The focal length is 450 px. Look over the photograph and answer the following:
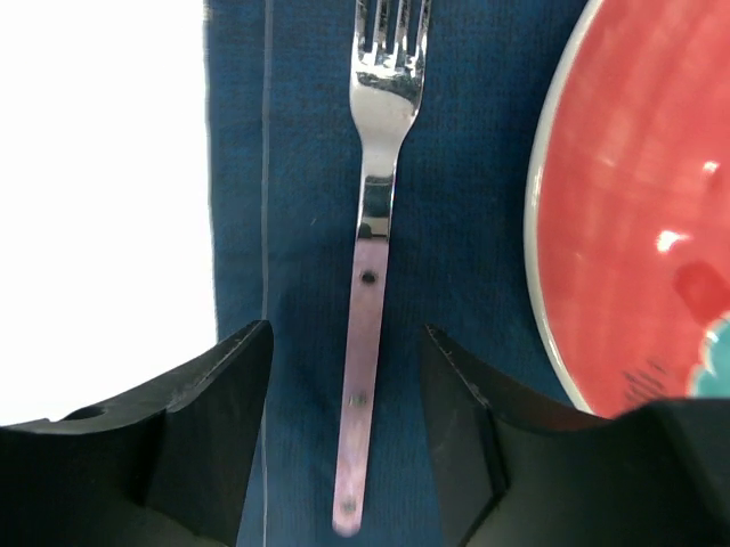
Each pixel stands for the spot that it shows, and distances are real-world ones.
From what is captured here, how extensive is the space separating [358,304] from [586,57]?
10.2 centimetres

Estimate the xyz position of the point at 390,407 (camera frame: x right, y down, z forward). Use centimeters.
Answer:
(1.1, 4.8, 16.8)

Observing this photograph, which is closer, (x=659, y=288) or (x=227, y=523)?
(x=227, y=523)

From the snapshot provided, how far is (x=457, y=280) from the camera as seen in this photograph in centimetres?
15.7

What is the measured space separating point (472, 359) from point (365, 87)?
0.313ft

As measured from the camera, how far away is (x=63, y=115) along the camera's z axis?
0.155 metres

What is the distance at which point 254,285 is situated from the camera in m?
0.162

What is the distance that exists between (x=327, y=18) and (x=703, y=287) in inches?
5.93

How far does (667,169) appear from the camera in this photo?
0.137m

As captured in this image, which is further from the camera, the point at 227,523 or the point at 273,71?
the point at 273,71

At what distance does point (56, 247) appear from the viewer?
0.541 ft

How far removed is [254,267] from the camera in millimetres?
161

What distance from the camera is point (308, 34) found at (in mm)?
144

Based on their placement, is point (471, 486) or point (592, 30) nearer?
point (471, 486)

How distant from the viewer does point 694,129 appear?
13.5 cm

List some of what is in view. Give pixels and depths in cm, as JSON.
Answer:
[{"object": "red-and-teal flowered plate", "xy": [639, 228], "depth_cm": 13.9}, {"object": "blue fish-print placemat", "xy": [297, 171], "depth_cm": 15.3}, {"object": "fork", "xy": [382, 205], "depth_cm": 15.4}]

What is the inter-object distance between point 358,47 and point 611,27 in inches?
2.89

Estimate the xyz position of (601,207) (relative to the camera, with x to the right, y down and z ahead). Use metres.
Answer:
(0.074, -0.022, 0.135)
